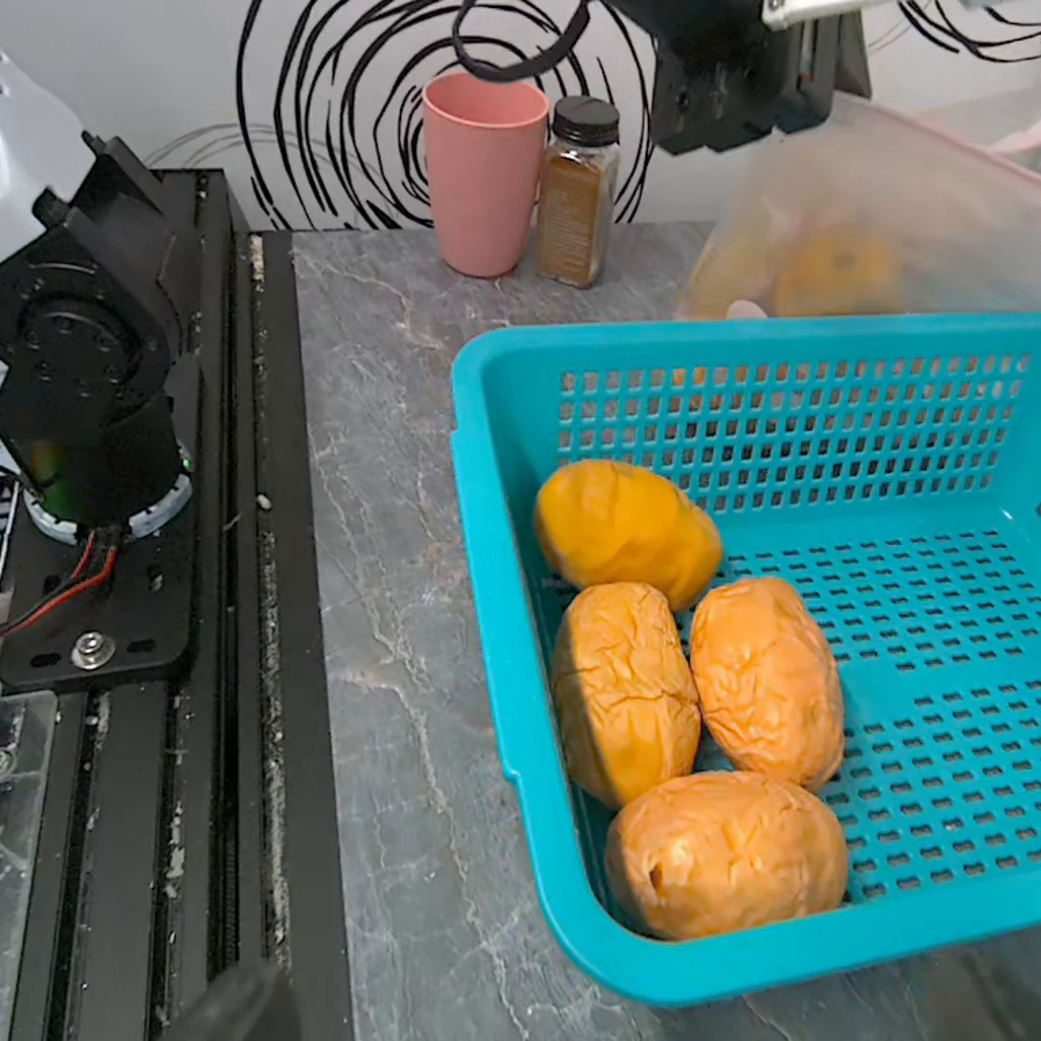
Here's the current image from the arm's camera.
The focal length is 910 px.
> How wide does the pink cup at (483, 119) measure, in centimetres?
6.9 cm
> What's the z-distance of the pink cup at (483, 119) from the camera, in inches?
23.4 in
